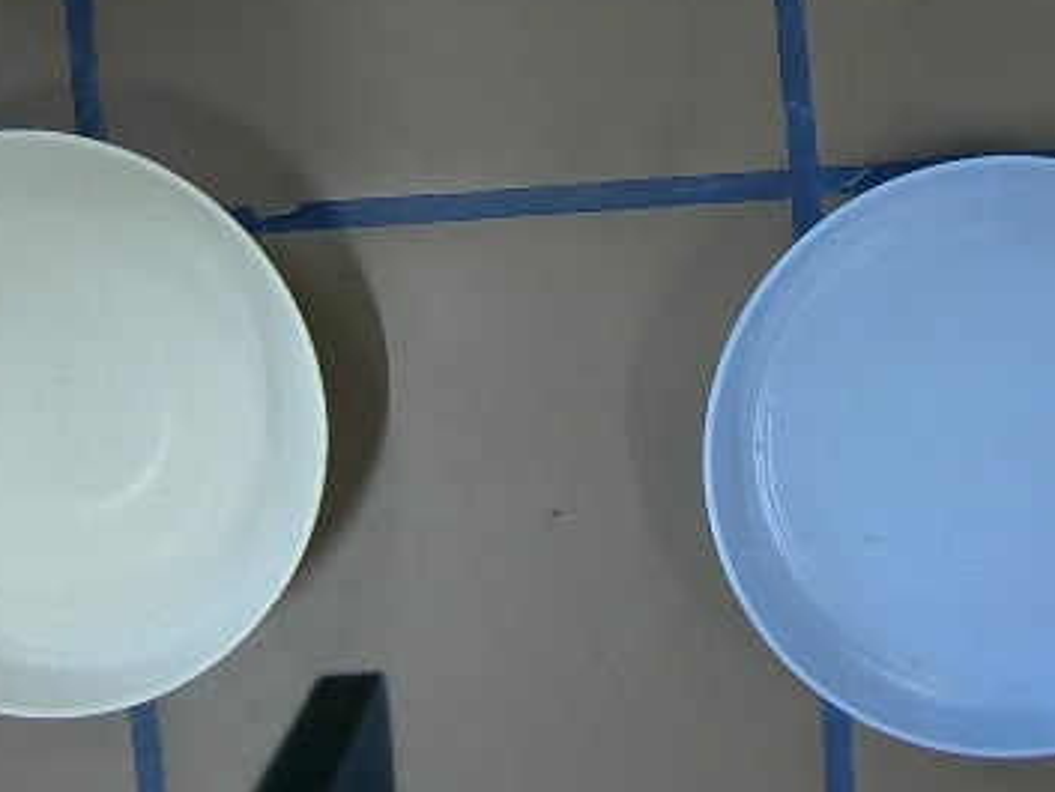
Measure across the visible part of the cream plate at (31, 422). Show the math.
Physical size: about 20.0 cm
Opposite edges: (37, 132), (37, 715)
Apparent size = 715 - 132 = 583 px
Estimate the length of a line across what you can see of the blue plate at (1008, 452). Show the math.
Physical size: about 20.1 cm
Opposite edges: (1013, 156), (1013, 757)
Apparent size = 757 - 156 = 601 px
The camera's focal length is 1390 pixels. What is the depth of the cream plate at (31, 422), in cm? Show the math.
Distance = focal length * physical size / apparent size = 1390 * 20.0 / 583 = 47.7 cm
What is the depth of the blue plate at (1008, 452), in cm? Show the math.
Distance = focal length * physical size / apparent size = 1390 * 20.1 / 601 = 46.5 cm
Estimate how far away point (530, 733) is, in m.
0.489
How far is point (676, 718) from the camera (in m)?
0.488
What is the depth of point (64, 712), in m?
0.472
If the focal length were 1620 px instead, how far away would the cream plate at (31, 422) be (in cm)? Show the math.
Distance = focal length * physical size / apparent size = 1620 * 20.0 / 583 = 55.6 cm
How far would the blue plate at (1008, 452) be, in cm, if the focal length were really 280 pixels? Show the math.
Distance = focal length * physical size / apparent size = 280 * 20.1 / 601 = 9.4 cm
